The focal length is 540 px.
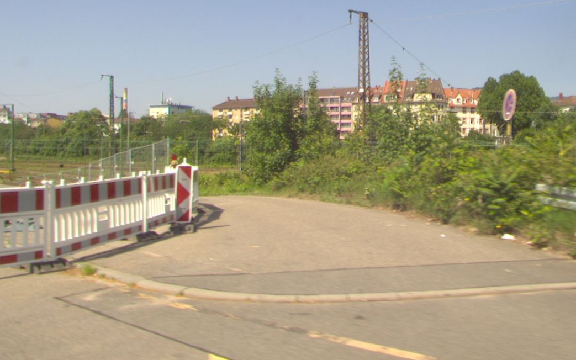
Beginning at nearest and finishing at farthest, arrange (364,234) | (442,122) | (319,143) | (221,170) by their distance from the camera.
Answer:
(364,234)
(442,122)
(319,143)
(221,170)

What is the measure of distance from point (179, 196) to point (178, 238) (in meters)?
1.15

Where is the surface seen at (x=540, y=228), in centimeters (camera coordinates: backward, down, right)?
(-768, 70, 373)

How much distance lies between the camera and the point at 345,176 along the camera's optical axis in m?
17.8

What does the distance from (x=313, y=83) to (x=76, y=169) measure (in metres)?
19.5

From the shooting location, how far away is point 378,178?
50.9 ft

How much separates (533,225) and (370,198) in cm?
624

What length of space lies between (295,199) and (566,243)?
10.9 meters

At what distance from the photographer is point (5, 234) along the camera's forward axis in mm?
10553

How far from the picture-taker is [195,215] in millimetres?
12963

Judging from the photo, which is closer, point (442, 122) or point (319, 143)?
point (442, 122)

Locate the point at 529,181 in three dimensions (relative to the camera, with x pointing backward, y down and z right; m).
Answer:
(-8.54, 0.04, 3.98)

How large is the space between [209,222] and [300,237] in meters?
2.91

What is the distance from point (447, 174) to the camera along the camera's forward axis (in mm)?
11273

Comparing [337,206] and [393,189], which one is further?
[337,206]

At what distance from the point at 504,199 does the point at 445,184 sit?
5.97ft

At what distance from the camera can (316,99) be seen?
24.5 m

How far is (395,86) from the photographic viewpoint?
17.5 metres

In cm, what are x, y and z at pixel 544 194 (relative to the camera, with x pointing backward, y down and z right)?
(-805, 23, 399)

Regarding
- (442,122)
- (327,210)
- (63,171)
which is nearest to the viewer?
(327,210)

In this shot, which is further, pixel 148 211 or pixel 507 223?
pixel 148 211

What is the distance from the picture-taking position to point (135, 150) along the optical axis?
23.6 metres

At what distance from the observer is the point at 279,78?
2503 centimetres
